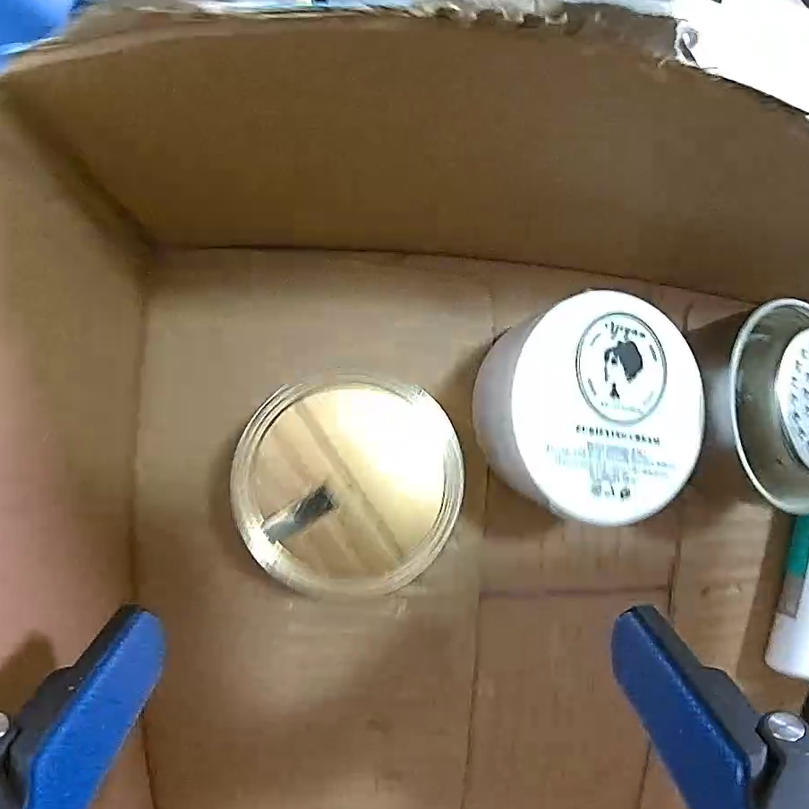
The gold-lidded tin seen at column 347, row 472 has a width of 0.069 metres.
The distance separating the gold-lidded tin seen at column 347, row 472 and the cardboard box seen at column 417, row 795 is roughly 0.136 metres.
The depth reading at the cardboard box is 0.187 metres.
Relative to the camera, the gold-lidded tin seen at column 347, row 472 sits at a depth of 0.159 metres.
